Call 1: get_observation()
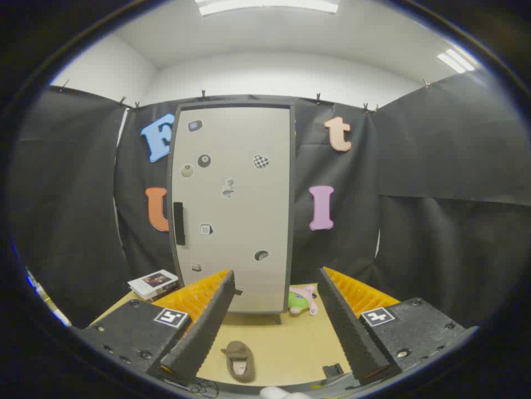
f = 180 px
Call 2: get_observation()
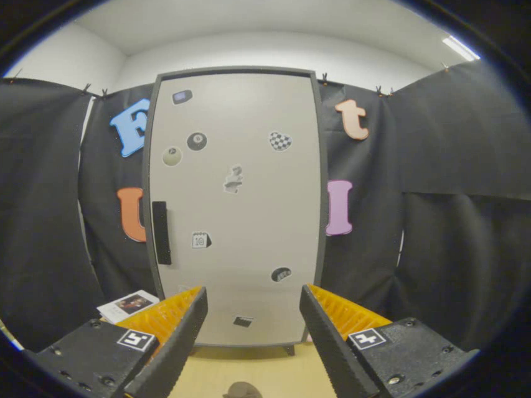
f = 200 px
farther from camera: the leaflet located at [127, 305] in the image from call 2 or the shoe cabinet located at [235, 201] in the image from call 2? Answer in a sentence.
Between the leaflet located at [127, 305] in the image from call 2 and the shoe cabinet located at [235, 201] in the image from call 2, the one lying at greater depth is the leaflet.
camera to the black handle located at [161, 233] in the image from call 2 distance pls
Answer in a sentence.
The distance between the lens and the black handle located at [161, 233] in the image from call 2 is 37.4 centimetres.
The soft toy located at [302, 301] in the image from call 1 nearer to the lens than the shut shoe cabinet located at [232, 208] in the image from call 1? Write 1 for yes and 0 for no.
0
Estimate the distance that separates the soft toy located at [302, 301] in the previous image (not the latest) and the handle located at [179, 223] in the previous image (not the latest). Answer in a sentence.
The real-world distance between the soft toy located at [302, 301] in the previous image (not the latest) and the handle located at [179, 223] in the previous image (not the latest) is approximately 63.6 centimetres.
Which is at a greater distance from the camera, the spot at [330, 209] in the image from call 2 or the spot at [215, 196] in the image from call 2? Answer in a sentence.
Comparing the spot at [215, 196] in the image from call 2 and the spot at [330, 209] in the image from call 2, the more distant object is the spot at [330, 209] in the image from call 2.
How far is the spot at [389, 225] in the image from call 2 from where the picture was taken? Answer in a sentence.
The spot at [389, 225] in the image from call 2 is at a depth of 98.3 centimetres.
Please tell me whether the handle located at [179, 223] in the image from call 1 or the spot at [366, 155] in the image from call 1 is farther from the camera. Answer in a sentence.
From the camera's viewpoint, the farther of the handle located at [179, 223] in the image from call 1 and the spot at [366, 155] in the image from call 1 is the spot at [366, 155] in the image from call 1.
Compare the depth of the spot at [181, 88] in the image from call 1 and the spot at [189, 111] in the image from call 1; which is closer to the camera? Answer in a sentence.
For the spot at [181, 88] in the image from call 1 versus the spot at [189, 111] in the image from call 1, closer to the camera is the spot at [189, 111] in the image from call 1.
